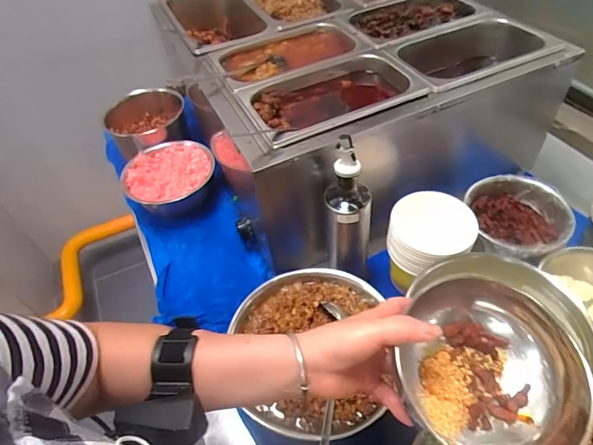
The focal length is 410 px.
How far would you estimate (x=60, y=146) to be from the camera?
140.2 cm

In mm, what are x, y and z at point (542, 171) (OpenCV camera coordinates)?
(643, -133, 1075)

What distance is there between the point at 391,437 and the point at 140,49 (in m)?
1.051

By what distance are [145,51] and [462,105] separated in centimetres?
83.0

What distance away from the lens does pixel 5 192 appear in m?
1.483

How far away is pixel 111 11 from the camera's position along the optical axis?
1054 millimetres

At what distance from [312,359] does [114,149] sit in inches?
29.31

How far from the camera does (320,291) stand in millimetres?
589

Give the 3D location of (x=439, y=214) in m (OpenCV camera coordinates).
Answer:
(0.207, -0.011, 0.595)

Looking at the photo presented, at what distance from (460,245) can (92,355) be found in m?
0.454

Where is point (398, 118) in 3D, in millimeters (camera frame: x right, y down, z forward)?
(144, -148, 582)

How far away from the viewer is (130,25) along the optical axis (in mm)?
1043

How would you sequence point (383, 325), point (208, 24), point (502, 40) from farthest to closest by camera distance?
point (208, 24) > point (502, 40) > point (383, 325)

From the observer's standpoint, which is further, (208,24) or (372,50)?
(208,24)

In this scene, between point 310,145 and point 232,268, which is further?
point 232,268

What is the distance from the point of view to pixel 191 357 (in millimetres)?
346

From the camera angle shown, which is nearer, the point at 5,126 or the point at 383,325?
the point at 383,325

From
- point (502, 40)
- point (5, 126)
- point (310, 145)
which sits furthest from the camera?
point (5, 126)

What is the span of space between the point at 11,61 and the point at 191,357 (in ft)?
4.325

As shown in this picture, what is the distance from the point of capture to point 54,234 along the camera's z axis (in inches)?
60.71

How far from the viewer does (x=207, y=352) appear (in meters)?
0.349

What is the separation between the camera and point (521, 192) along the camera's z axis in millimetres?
682

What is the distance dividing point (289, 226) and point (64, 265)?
4.108ft
